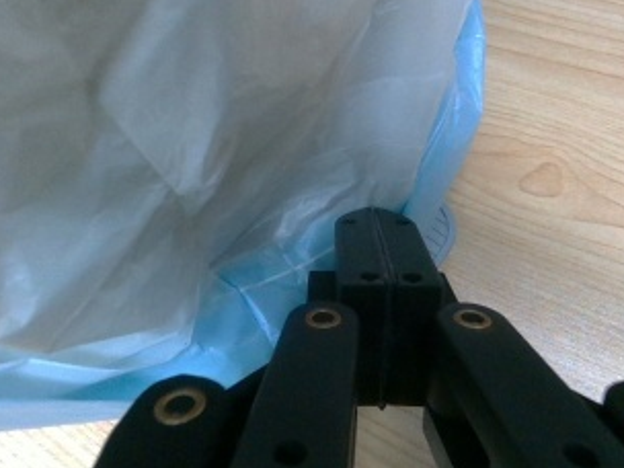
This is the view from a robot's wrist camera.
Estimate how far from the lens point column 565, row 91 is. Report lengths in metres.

Point column 565, row 91 sits about 0.152 metres away.

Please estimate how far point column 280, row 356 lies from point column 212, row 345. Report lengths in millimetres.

I get 33 millimetres.

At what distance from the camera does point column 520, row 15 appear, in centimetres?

It's 17.4 centimetres away.

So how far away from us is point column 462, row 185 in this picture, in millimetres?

Roughly 138 millimetres from the viewpoint.

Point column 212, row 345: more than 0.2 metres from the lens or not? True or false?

false

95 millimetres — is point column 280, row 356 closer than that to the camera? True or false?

true

